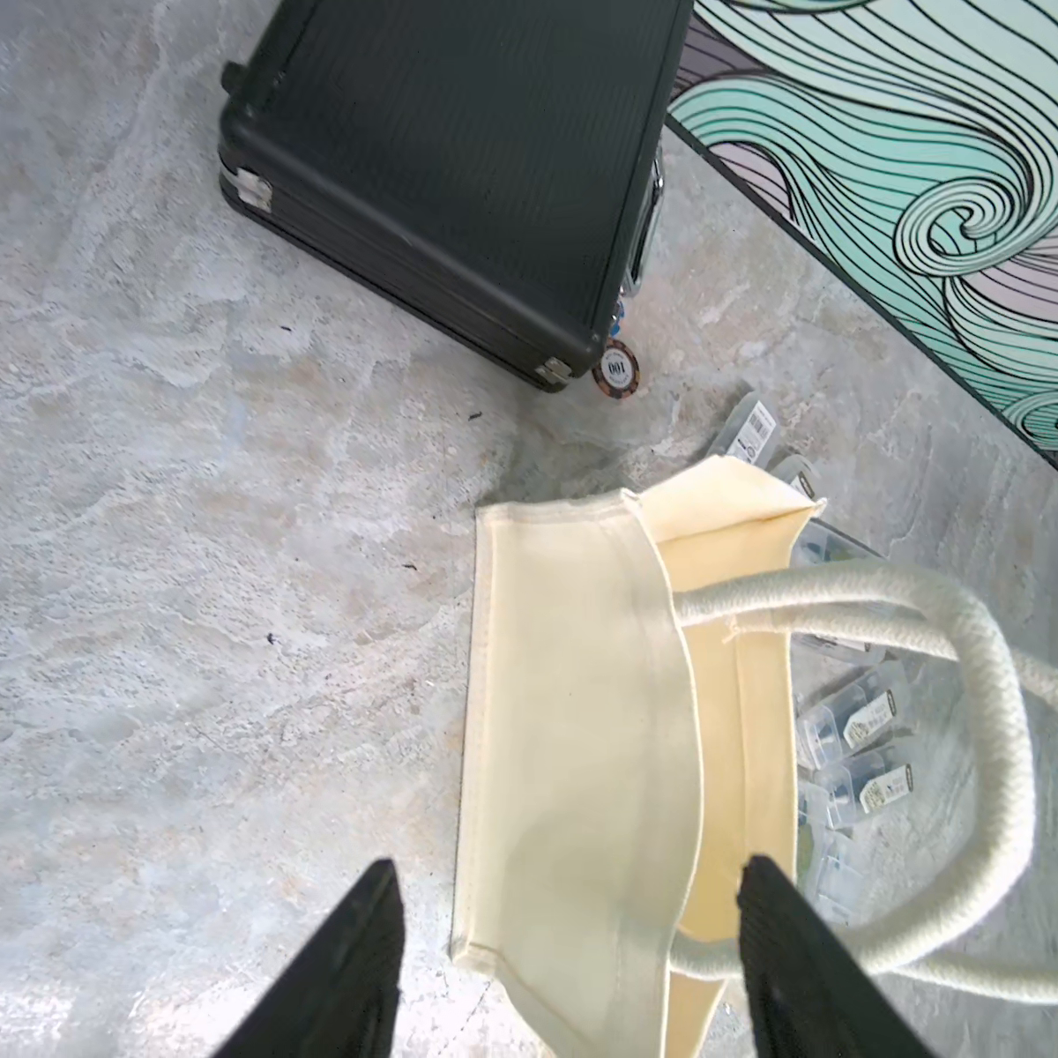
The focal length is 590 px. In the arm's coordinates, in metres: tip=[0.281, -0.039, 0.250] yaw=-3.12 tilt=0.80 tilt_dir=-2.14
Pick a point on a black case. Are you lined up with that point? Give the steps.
Black case: at (437, 141)
Where the gripper would land, going straight down: (336, 722)
Gap right in the image ≈ 0.026 m
Gap up in the image ≈ 0.285 m
Image right, in the arm's axes = (cos(yaw), sin(yaw)) = (cos(-3.12), sin(-3.12)) = (-1.000, -0.022)
Image up, in the arm's axes = (-sin(yaw), cos(yaw)) = (0.022, -1.000)
Move = gap right × image right + gap up × image up = 0.026 × (-1.000, -0.022) + 0.285 × (0.022, -1.000) = (-0.020, -0.286) m
Target = tip + move = (0.281, -0.039) + (-0.020, -0.286) = (0.261, -0.325) m
Length of the move = √((-0.020)² + (-0.286)²) = 0.287 m
Lined up (within 0.02 m)? 0.287 ≥ 0.02, so no
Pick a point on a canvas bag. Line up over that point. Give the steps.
Canvas bag: at (644, 600)
Where the gripper would land, going straight down: (336, 722)
Gap right in the image ≈ 0.097 m
Gap up in the image ≈ 0.051 m
Image right, in the arm's axes = (cos(yaw), sin(yaw)) = (cos(-3.12), sin(-3.12)) = (-1.000, -0.022)
Image up, in the arm's axes = (-sin(yaw), cos(yaw)) = (0.022, -1.000)
Move = gap right × image right + gap up × image up = 0.097 × (-1.000, -0.022) + 0.051 × (0.022, -1.000) = (-0.096, -0.053) m
Target = tip + move = (0.281, -0.039) + (-0.096, -0.053) = (0.185, -0.092) m
Length of the move = √((-0.096)² + (-0.053)²) = 0.110 m
Lined up already (within 0.02 m)? 0.110 ≥ 0.02, so no
